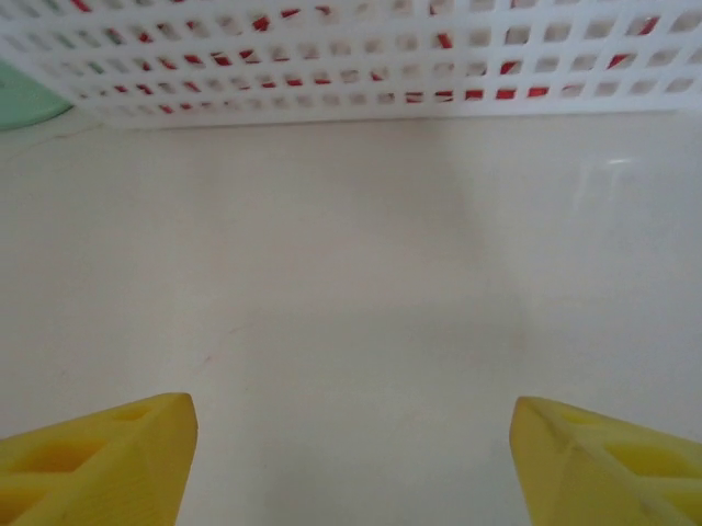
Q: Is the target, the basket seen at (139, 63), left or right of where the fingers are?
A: left
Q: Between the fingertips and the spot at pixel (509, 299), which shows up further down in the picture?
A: the fingertips
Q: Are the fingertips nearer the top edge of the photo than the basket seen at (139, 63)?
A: no
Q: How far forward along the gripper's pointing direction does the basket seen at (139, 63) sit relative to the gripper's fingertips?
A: 10.0 cm
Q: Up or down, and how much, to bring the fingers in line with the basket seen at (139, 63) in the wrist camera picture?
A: up: 6.8 cm
